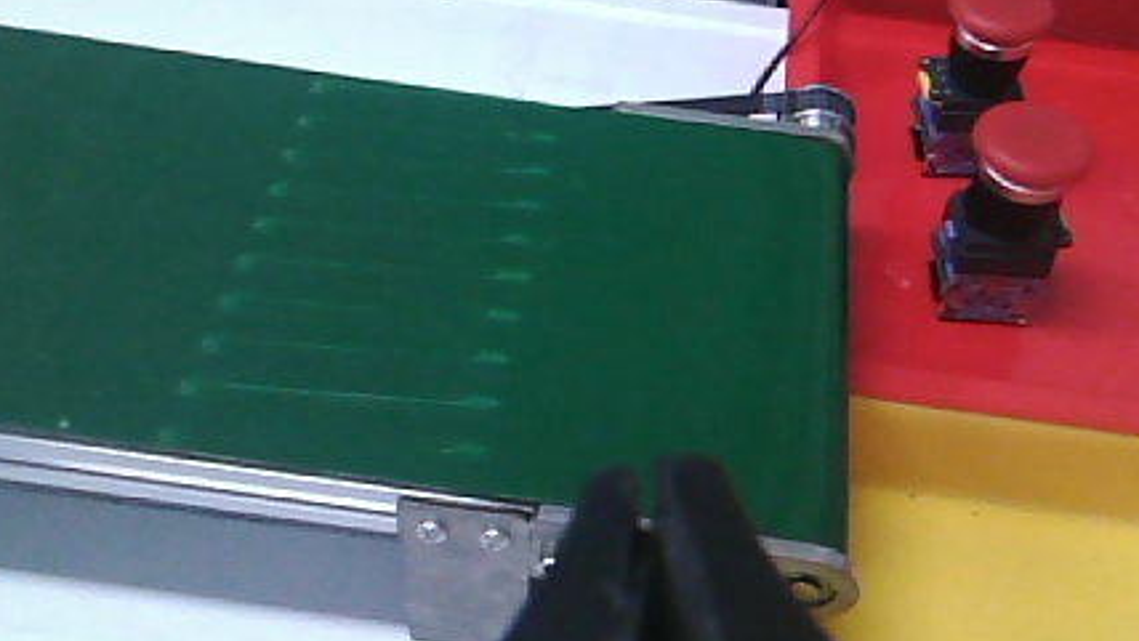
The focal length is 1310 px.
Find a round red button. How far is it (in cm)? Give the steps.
Position in the image: (1031, 147)
Opposite edges: (977, 152), (1092, 152)
Apparent size = 1092 - 977 = 115 px
Actual size: about 3.5 cm
Distance from the camera = focal length * actual size / apparent size = 1310 * 3.5 / 115 = 39.9 cm
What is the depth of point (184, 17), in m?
0.55
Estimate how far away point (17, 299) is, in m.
0.35
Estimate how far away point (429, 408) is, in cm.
33.8
